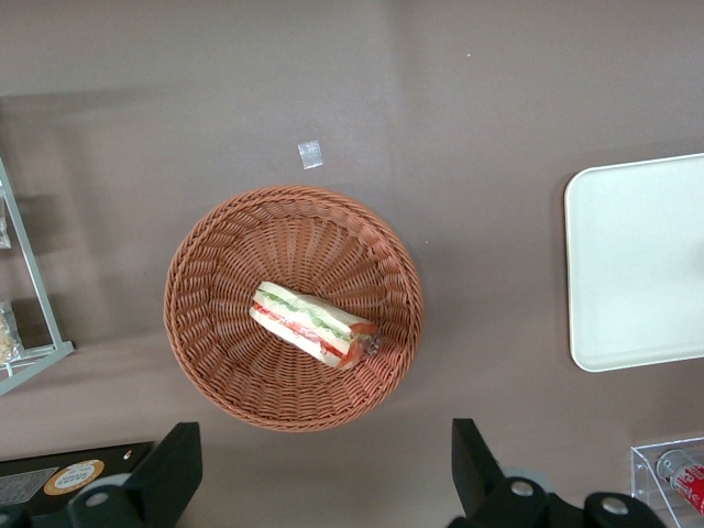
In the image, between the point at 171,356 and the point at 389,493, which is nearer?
the point at 171,356

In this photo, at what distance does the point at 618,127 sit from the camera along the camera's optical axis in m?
0.51

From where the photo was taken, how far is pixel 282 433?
0.58 metres

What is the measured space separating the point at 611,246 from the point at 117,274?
62.3 centimetres

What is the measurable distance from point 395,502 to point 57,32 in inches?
28.52

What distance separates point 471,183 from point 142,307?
1.449 feet

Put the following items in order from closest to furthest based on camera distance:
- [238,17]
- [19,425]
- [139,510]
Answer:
[139,510] → [238,17] → [19,425]

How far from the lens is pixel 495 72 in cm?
49.9

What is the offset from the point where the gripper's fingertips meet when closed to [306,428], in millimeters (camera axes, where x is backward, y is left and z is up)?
(-351, 47, -139)

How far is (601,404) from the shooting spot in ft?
1.90

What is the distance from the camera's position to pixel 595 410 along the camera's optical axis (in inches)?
22.85

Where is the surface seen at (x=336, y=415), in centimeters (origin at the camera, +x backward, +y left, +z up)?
(-51.7, 2.3, -17.6)

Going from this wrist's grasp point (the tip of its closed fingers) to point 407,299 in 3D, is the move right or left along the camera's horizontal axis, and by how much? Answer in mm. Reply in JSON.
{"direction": "right", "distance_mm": 72}

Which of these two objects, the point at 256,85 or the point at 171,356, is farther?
the point at 171,356

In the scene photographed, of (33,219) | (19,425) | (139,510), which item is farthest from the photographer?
(19,425)

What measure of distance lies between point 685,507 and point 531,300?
38.3 centimetres

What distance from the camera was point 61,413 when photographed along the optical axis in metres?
0.57

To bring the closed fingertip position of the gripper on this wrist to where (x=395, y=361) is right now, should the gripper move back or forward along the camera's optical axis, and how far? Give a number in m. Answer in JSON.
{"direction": "forward", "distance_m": 0.344}

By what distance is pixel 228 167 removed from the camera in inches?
20.18

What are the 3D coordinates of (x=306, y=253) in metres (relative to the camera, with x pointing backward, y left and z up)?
(-0.518, 0.059, 0.021)

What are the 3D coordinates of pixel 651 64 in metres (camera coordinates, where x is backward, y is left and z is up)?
(-0.501, -0.350, 0.243)

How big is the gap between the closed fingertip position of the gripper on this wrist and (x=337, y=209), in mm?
332

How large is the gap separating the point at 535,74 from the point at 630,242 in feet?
0.79

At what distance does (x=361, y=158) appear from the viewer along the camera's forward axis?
514 mm

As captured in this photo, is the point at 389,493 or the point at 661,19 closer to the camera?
the point at 661,19

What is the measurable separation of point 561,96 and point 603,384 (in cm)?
37.9

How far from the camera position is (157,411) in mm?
568
